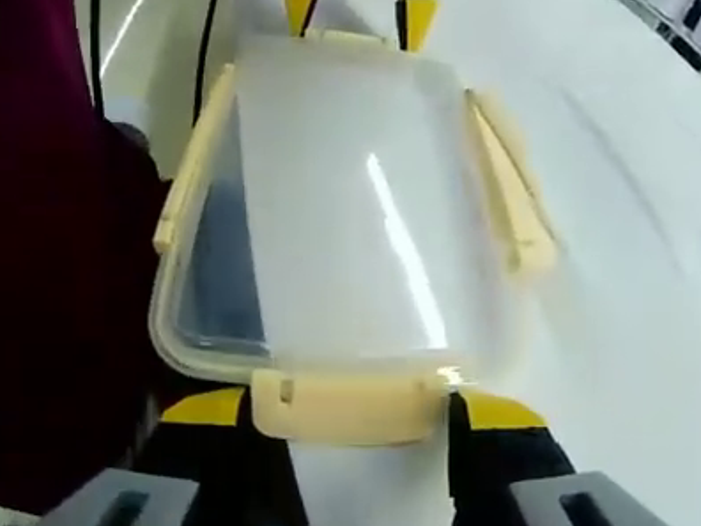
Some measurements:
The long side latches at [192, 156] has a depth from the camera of 15 centimetres.
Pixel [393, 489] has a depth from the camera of 11 centimetres.
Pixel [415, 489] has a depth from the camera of 11 centimetres.
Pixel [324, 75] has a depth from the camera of 20 centimetres.
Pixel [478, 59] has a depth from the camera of 25 centimetres.
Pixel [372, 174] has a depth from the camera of 17 centimetres.
